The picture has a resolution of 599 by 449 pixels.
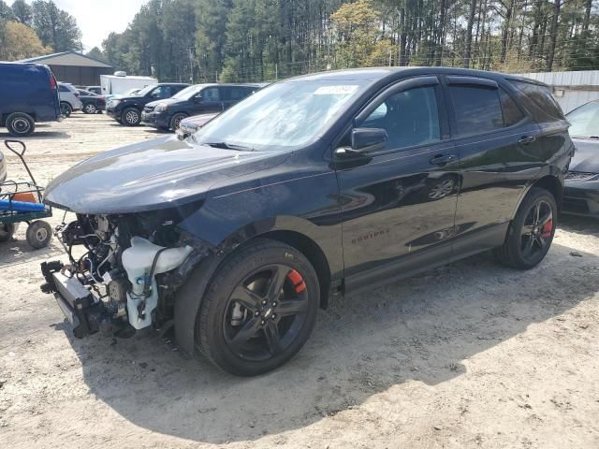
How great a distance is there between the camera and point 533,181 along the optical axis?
185 inches

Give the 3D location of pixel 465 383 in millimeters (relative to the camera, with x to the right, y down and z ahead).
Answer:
(1027, 987, 3055)

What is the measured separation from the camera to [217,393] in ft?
9.61

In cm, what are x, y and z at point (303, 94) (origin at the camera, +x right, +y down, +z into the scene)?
(3, -100, 382)

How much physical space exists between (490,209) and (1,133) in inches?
651

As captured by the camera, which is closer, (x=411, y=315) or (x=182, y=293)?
(x=182, y=293)

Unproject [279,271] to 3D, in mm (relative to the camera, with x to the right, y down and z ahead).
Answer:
(-122, 288, 3008)

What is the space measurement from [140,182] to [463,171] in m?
2.51

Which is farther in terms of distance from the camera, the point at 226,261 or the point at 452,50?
the point at 452,50

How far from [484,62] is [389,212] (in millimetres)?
26529

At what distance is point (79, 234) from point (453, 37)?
4111 cm

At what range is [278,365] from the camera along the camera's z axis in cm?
314

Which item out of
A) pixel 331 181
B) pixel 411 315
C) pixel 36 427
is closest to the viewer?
pixel 36 427

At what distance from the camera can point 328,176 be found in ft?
10.4

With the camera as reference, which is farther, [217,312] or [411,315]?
[411,315]

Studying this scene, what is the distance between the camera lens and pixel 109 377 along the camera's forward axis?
3.07 meters

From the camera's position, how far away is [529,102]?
4.75 m

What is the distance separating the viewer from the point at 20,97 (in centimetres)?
1432

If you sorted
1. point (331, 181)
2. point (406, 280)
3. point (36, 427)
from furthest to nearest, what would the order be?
1. point (406, 280)
2. point (331, 181)
3. point (36, 427)

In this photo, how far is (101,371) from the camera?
3127 millimetres

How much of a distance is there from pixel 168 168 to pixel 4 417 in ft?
5.42

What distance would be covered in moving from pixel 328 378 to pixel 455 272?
7.57 ft

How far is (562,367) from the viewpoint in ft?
10.7
